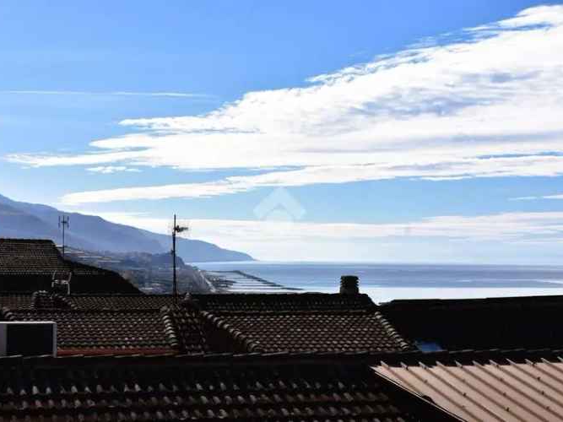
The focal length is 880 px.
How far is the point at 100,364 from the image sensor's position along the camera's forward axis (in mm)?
13462

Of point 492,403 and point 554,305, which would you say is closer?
point 492,403

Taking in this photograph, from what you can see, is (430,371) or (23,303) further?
(23,303)

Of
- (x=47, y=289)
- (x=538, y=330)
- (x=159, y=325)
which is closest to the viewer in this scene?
(x=159, y=325)

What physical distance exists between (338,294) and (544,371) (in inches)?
1016

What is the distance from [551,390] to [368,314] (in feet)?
60.4

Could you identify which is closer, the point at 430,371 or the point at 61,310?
the point at 430,371

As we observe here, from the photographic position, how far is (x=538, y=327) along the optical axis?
41123mm

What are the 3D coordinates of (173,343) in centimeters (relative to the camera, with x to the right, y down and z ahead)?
(-324, 398, 2634)

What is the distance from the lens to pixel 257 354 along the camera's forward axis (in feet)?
47.3

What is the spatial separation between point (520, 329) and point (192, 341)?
63.3 feet

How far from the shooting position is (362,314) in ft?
106

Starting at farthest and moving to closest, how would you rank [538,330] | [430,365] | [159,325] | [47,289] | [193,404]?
[47,289]
[538,330]
[159,325]
[430,365]
[193,404]

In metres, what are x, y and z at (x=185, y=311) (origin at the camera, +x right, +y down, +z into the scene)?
(-3.24, 3.39, 29.57)

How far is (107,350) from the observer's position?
1017 inches

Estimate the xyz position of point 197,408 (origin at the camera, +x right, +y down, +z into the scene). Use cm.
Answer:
(-122, 288, 1286)

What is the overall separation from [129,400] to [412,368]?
5.02 m

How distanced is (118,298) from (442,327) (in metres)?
15.2

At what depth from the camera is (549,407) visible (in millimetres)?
13244

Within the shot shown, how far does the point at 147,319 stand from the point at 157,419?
17115mm

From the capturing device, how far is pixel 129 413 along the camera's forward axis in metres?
12.5

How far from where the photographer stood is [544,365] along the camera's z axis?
51.4 feet

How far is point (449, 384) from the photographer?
46.5 feet
